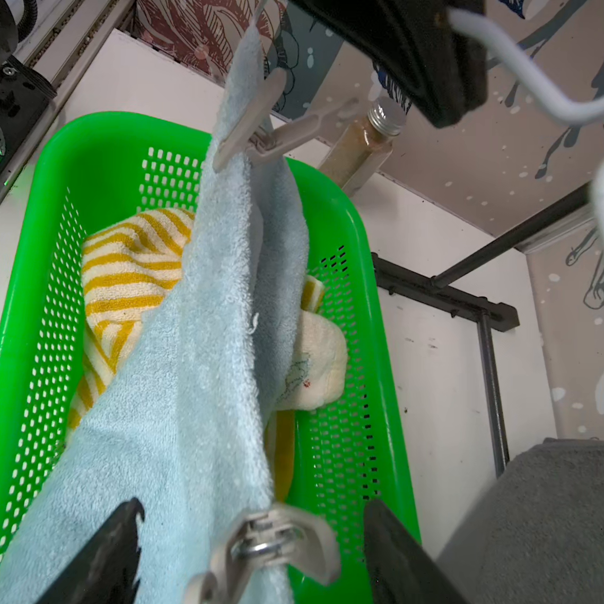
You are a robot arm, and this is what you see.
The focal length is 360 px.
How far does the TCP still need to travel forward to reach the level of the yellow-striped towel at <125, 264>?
17.7 centimetres
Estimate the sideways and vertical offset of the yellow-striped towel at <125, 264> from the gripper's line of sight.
left 9.1 centimetres; up 0.5 centimetres
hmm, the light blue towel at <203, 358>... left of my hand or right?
left
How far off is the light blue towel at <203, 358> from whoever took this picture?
16.8 centimetres
